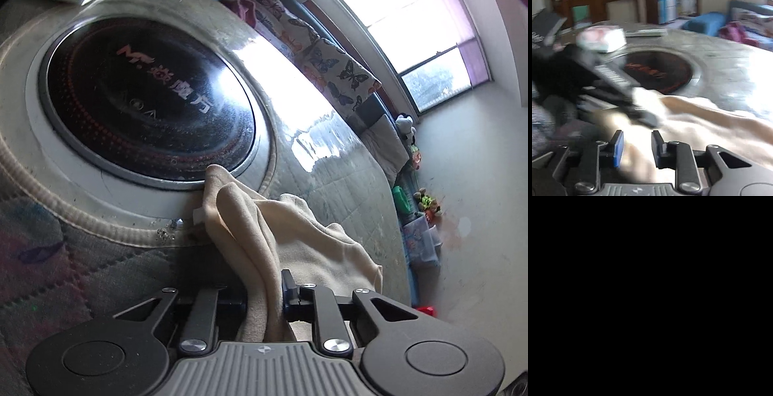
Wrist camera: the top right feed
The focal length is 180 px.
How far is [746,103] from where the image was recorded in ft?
0.99

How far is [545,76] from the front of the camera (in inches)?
6.05

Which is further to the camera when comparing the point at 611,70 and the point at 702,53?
the point at 702,53

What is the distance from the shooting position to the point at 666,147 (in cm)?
10.1

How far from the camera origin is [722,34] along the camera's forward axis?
1386mm

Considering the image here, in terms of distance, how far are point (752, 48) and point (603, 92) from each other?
0.54m

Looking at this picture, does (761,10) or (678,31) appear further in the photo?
(761,10)

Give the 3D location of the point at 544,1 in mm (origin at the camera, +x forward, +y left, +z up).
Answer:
(3316, 2610, 2370)

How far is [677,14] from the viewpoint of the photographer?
376.2 centimetres

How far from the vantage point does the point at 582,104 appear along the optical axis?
0.18 metres

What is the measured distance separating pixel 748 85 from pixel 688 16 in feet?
13.42

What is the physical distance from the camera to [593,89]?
0.17 metres

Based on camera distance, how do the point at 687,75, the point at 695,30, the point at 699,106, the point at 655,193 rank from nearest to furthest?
the point at 655,193 < the point at 699,106 < the point at 687,75 < the point at 695,30

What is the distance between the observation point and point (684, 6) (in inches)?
155.10

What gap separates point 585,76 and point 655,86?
0.730ft

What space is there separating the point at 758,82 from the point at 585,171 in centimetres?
40.2

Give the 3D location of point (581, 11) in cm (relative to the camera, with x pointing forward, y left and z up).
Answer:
(351.4, 160.0, 198.8)

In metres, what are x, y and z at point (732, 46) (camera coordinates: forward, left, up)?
(0.528, -0.264, 0.163)

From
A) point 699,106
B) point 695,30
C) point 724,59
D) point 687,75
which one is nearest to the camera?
point 699,106

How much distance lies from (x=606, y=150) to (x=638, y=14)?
2.67m

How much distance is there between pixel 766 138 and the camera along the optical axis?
0.20 m

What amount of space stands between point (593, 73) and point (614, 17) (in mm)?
2911

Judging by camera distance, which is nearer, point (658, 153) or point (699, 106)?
point (658, 153)
